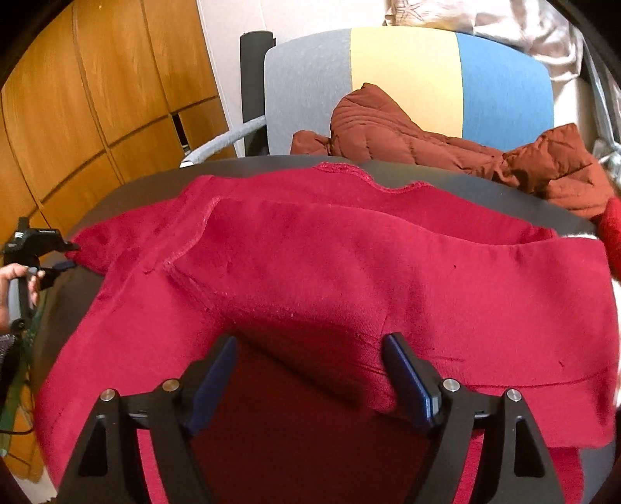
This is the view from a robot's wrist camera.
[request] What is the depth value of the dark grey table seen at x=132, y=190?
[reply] Roughly 491 mm from the viewpoint.
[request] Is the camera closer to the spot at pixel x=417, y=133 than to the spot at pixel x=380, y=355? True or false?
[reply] false
